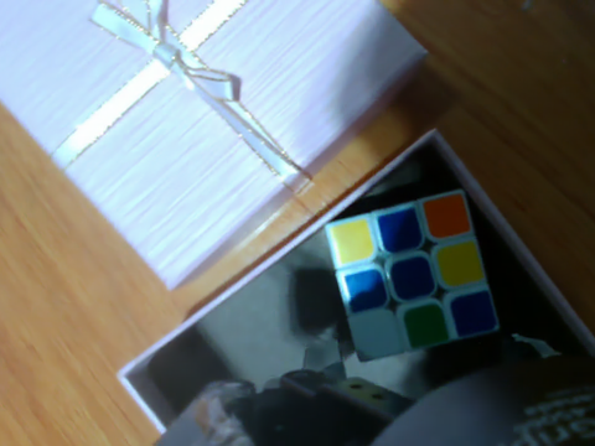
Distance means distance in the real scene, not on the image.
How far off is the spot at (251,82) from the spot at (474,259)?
4.6 in
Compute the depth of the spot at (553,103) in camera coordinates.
10.2 in
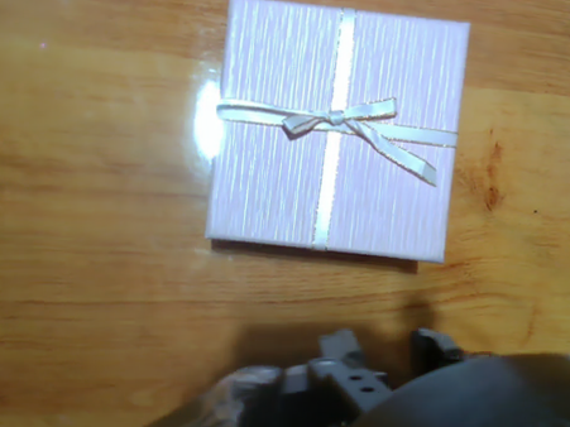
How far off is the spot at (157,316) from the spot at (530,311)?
11.1 in
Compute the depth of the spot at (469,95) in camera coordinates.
17.1 in
